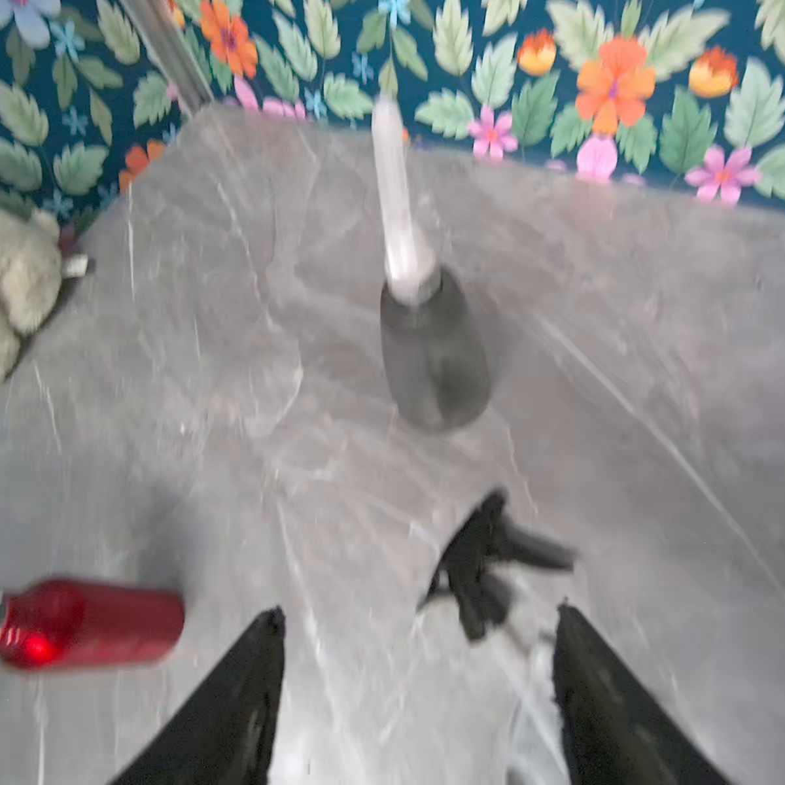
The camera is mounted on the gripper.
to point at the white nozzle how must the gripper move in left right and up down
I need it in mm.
0mm right; 39mm up
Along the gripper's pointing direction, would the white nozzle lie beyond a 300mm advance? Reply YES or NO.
NO
